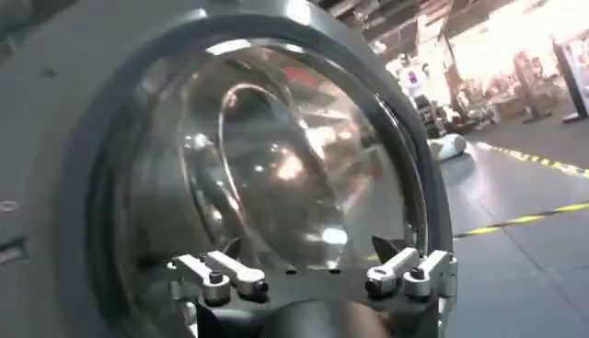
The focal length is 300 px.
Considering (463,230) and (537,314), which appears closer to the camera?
(537,314)

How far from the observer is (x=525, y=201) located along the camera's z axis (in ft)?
5.254

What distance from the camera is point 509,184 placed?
200.7cm

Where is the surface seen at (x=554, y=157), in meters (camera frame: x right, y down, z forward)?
(1.861, -0.111, 2.165)

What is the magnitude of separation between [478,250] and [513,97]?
516.5cm

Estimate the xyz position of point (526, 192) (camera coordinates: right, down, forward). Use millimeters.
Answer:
(1327, 112, 1727)

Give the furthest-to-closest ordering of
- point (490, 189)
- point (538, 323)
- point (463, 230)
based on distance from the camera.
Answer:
point (490, 189) > point (463, 230) > point (538, 323)

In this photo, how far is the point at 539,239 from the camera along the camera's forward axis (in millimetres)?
1182

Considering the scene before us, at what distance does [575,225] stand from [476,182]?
1.293m

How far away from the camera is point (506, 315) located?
85.5cm

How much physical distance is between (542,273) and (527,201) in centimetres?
76.7

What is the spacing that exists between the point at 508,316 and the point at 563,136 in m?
2.642

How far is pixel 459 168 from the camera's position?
3.218 metres

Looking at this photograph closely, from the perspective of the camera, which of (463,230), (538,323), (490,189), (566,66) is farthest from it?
(566,66)

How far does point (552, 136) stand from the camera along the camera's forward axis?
2.840m

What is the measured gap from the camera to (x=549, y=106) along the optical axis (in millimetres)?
4500

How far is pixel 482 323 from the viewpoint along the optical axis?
86.8 cm

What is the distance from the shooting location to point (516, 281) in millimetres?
988

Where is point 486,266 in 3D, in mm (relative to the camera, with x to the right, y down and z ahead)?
(728, 359, 1150)

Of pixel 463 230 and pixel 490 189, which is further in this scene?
pixel 490 189

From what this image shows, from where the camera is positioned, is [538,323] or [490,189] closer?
[538,323]

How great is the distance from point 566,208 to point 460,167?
78.64 inches

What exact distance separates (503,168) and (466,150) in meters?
1.893
